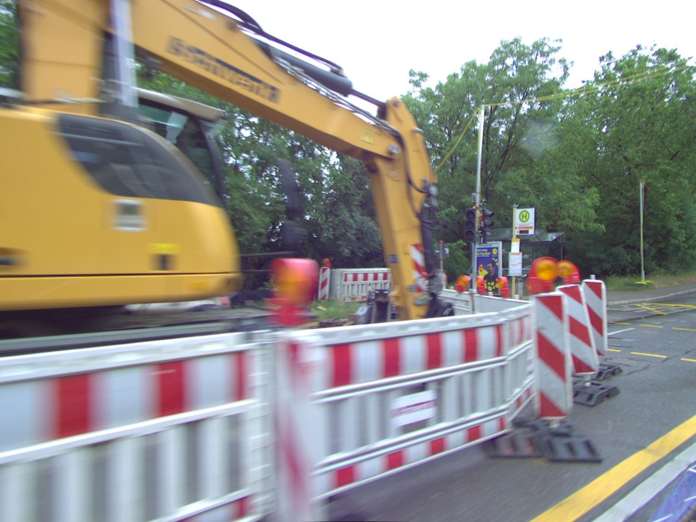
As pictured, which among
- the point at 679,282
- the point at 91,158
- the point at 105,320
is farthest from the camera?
the point at 679,282

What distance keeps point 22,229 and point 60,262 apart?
0.25 meters

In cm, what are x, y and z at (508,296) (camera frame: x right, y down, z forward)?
(681, 142, 1811)

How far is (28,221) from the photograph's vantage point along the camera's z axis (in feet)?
8.03

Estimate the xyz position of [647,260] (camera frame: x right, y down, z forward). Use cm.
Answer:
(1998, -1, 2836)

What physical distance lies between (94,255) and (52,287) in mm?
265

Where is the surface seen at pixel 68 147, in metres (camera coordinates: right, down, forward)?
(-1.64, -0.64, 2.56)

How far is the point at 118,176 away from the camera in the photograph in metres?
2.80

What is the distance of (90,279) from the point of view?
8.52ft

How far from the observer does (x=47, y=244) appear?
8.17ft

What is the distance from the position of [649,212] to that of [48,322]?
124 feet

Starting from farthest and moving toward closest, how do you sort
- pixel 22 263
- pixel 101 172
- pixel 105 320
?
pixel 105 320 → pixel 101 172 → pixel 22 263

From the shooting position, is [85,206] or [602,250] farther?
[602,250]

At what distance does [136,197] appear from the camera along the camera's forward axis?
2955mm

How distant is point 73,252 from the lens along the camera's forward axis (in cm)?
255

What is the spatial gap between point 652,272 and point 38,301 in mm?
34838

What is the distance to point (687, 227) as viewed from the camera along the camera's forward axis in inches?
1055

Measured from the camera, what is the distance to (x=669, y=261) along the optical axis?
1182 inches

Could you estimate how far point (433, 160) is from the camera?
512cm

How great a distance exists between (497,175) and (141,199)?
75.9 ft

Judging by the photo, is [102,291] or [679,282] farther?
[679,282]

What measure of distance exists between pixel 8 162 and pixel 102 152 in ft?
1.58

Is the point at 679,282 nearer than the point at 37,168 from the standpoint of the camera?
No
